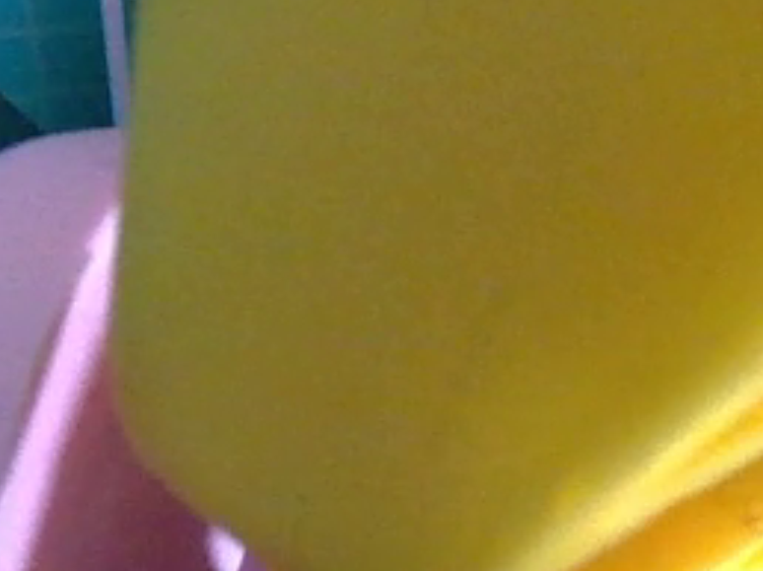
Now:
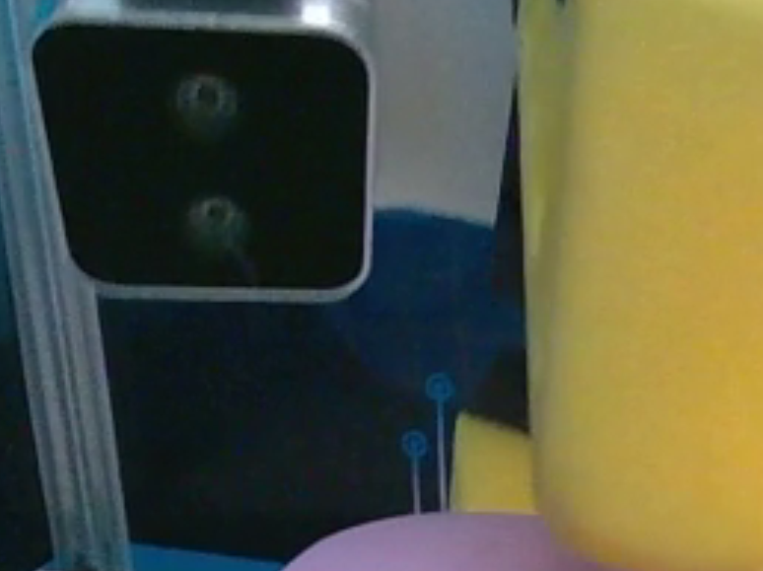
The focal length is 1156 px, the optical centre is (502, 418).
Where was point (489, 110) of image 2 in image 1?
out of view
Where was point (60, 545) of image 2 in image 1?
hidden
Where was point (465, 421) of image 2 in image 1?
moved
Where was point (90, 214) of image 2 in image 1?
moved
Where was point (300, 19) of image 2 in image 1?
out of view
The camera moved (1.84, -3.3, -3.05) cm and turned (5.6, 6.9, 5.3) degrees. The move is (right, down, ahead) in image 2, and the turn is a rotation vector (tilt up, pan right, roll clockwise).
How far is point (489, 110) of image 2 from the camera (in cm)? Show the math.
Same point in image 1: out of view, so can't triangulate
Estimated depth ≈ 15.7 cm
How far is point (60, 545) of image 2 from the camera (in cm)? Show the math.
Same point in image 1: hidden, so can't triangulate
Estimated depth ≈ 81.7 cm
